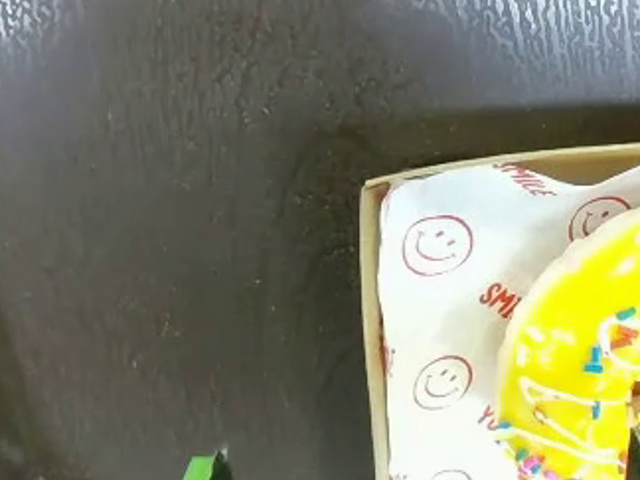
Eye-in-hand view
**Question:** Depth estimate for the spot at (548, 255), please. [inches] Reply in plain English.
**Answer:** Somewhere near 6 inches.

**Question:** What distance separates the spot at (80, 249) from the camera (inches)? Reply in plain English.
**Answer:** 8 inches or so.

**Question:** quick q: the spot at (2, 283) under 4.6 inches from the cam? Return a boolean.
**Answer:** false

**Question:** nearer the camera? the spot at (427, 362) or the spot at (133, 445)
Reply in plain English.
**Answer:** The spot at (427, 362) is the nearer one.

